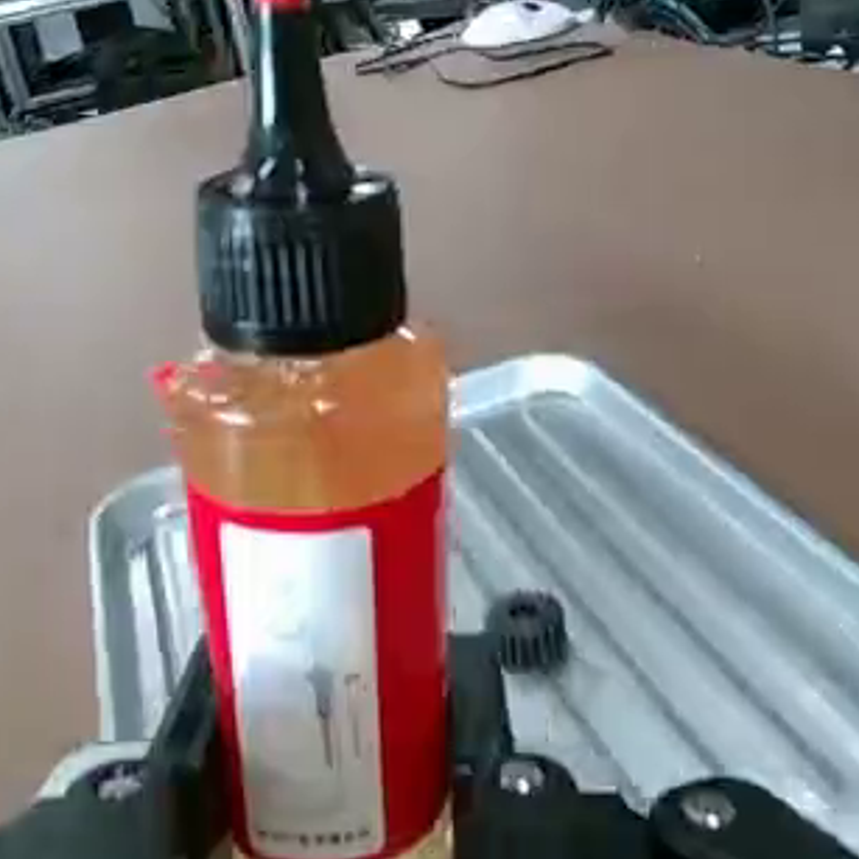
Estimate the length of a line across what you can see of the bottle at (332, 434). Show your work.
Real size ≈ 2.9 cm
Edges: (175, 435), (446, 434)
Apparent size = sqrt((446 - 175)^2 + (435 - 434)^2) = 271 px
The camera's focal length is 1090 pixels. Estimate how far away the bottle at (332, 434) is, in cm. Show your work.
Distance from the camera = focal length * real size / apparent size = 1090 * 2.9 / 271 = 11.7 cm
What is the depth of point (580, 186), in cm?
68.7
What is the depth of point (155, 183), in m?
0.930
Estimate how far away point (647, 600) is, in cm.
30.3
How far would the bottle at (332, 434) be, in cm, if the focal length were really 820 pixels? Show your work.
Distance from the camera = focal length * real size / apparent size = 820 * 2.9 / 271 = 8.8 cm
